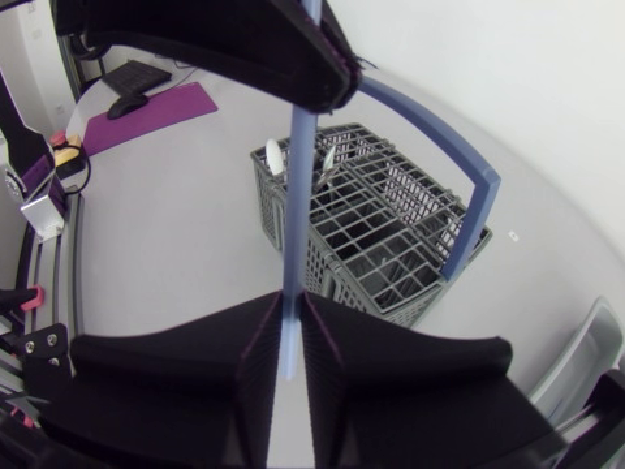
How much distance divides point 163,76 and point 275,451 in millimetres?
972

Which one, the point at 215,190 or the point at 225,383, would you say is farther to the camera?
the point at 215,190

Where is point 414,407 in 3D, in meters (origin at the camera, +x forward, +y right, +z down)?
(0.039, 0.016, 0.027)

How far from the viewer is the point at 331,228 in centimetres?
24.6

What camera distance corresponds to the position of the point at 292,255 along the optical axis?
0.096 m

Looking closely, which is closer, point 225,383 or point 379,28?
point 225,383

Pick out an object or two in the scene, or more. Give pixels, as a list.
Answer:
- thin blue utensil (301, 196)

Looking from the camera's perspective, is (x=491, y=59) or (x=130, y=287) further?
(x=491, y=59)

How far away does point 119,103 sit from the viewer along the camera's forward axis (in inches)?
23.98

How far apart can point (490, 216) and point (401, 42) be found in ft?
2.072

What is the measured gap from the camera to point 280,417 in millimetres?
242

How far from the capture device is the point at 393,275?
0.219 meters

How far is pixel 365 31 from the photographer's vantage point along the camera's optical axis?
83.9 cm

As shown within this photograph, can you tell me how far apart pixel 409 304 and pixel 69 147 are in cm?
64.7

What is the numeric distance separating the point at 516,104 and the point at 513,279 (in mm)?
446

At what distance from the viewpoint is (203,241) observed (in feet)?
1.224

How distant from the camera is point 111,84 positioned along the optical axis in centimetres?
77.5

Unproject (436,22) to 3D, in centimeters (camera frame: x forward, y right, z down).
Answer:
(59.6, 34.7, -56.1)
